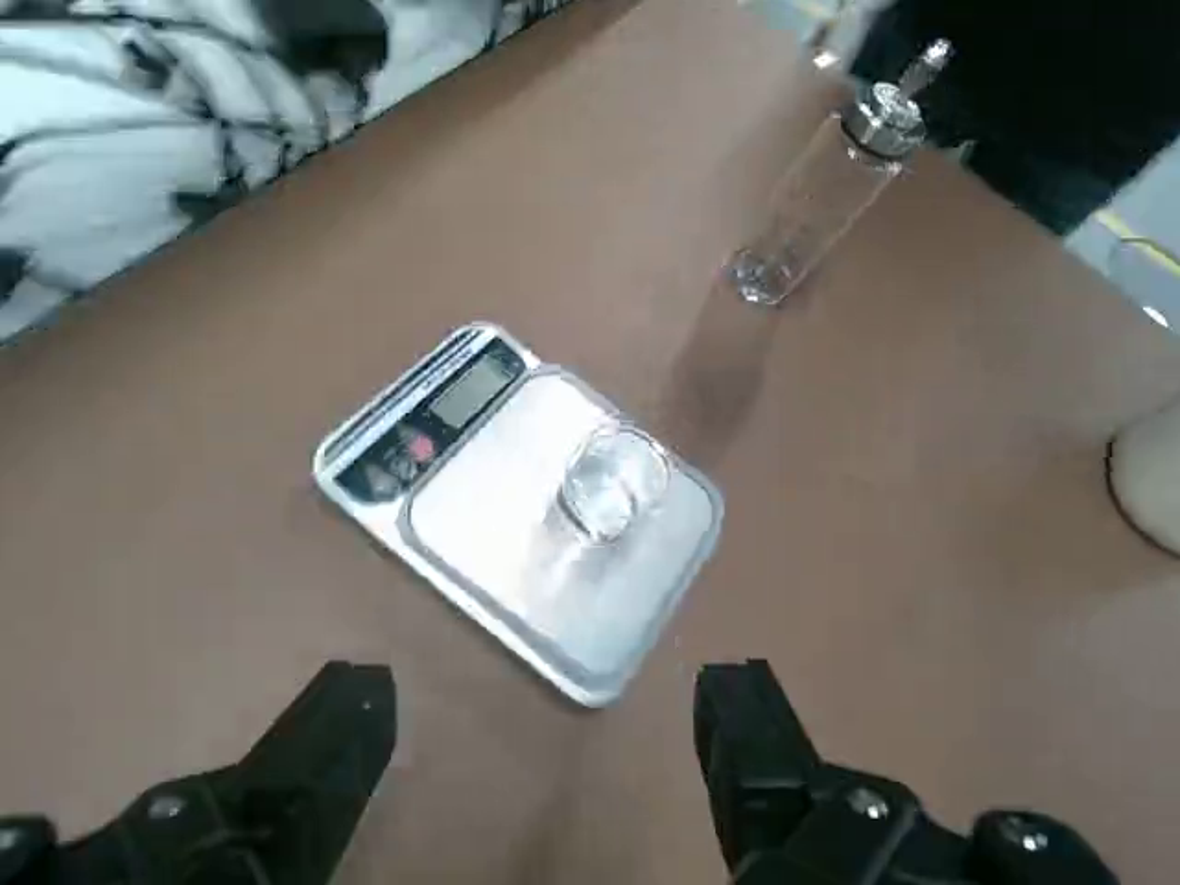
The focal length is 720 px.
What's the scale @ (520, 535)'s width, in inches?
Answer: Roughly 8.0 inches.
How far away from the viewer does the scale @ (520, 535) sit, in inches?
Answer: Its depth is about 15.1 inches.
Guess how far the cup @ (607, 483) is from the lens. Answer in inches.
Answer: Roughly 16.3 inches.
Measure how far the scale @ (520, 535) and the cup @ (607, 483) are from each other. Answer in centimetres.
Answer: They're about 6.2 centimetres apart.
